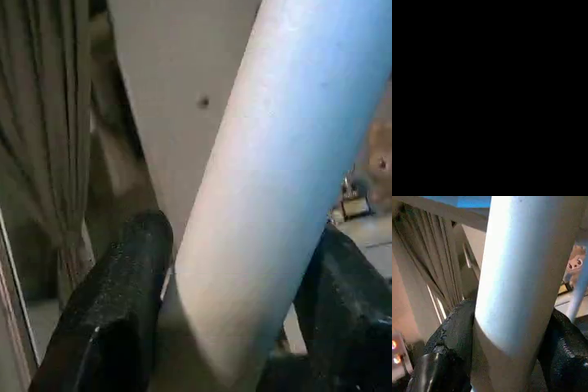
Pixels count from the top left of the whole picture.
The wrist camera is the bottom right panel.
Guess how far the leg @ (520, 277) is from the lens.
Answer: 6.7 centimeters
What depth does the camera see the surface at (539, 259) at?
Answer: 6.5 centimeters
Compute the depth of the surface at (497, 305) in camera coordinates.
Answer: 7.2 centimeters
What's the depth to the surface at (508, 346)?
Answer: 7.5 centimeters
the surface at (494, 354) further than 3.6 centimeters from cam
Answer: yes
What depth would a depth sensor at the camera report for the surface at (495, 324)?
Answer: 7.3 centimeters
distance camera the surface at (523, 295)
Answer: 6.9 centimeters
